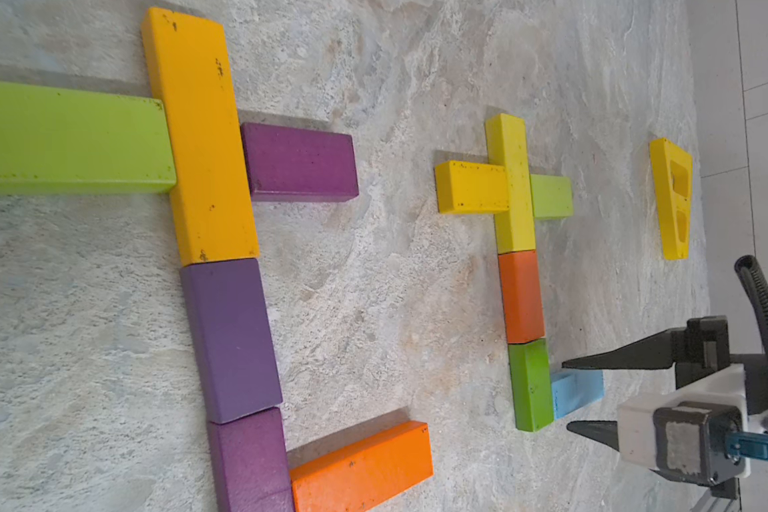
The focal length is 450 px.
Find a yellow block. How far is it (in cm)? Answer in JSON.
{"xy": [205, 139], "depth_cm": 17.5}
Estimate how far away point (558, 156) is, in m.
0.381
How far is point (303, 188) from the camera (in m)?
0.203
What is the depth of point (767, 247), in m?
0.645
